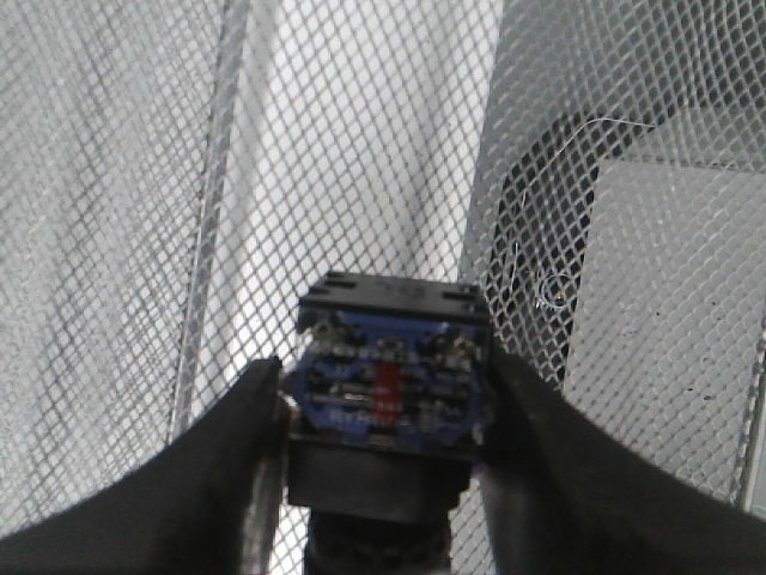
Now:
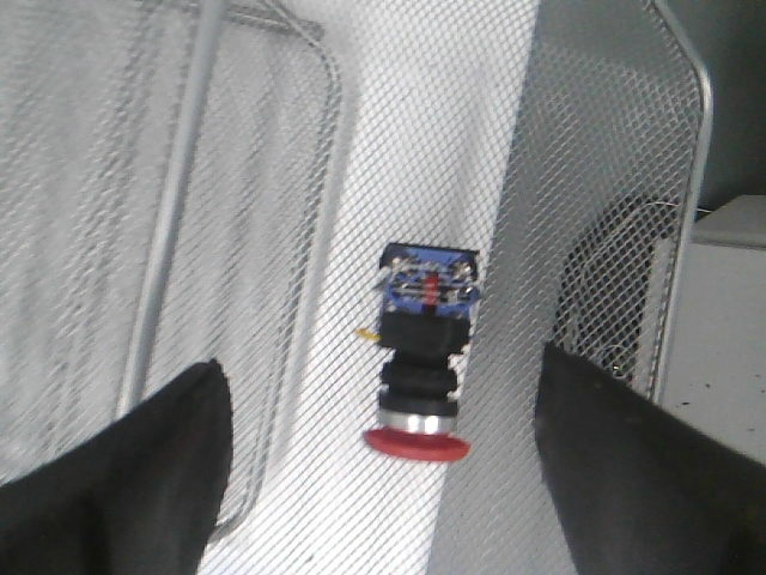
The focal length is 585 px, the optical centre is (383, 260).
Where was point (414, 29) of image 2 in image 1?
out of view
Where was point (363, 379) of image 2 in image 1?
hidden
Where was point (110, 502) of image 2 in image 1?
on the gripper
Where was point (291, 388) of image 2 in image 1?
hidden
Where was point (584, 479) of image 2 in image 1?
on the gripper
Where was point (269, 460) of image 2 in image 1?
hidden
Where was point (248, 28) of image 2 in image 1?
out of view
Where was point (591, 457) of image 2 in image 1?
on the gripper
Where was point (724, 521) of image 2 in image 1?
on the gripper
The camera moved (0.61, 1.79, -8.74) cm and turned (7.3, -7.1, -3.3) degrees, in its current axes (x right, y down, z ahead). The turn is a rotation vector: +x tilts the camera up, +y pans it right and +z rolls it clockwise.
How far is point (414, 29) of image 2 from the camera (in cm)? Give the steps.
Same point in image 1: out of view, so can't triangulate
Estimated depth ~ 31.7 cm
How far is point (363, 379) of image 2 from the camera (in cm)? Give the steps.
Same point in image 1: hidden, so can't triangulate
Estimated depth ~ 31.3 cm
